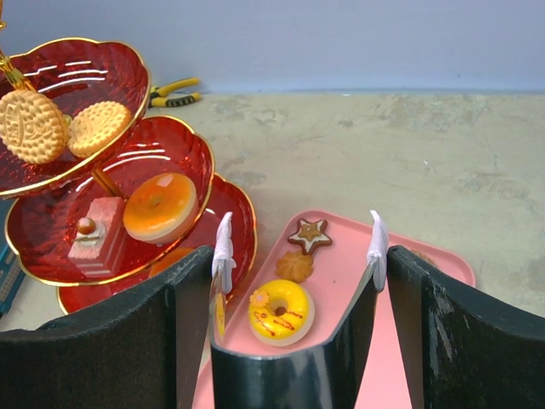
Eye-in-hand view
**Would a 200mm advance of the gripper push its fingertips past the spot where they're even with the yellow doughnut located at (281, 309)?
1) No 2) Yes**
2) Yes

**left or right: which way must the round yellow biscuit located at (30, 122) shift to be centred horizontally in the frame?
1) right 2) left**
1) right

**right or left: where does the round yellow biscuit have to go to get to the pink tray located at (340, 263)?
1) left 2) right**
2) right

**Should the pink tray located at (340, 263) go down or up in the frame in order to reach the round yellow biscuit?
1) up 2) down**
1) up

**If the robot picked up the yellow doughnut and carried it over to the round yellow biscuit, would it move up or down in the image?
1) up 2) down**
1) up

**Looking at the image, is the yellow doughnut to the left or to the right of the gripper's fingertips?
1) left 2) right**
1) left

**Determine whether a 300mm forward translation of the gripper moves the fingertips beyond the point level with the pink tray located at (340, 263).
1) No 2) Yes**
2) Yes

